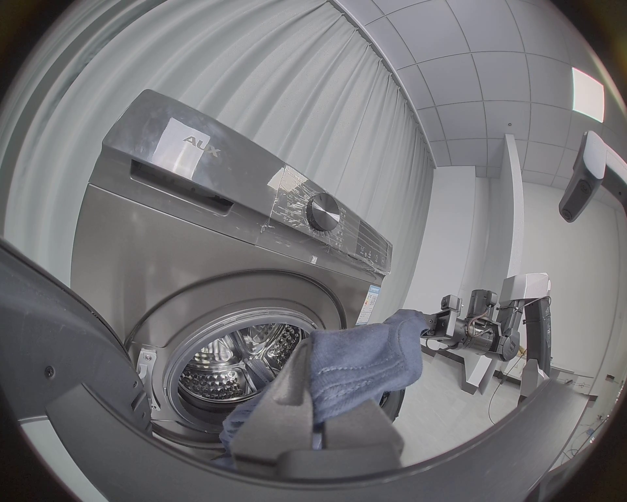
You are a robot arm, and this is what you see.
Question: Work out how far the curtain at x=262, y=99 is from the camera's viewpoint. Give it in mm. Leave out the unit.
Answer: 634

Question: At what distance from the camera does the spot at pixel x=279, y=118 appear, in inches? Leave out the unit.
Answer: 28.6

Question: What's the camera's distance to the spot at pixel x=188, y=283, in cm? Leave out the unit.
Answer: 17.0

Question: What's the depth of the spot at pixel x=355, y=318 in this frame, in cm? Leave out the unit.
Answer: 39.9

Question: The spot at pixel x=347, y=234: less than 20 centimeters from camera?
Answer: nope

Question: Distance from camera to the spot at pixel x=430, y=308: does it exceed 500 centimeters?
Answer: nope

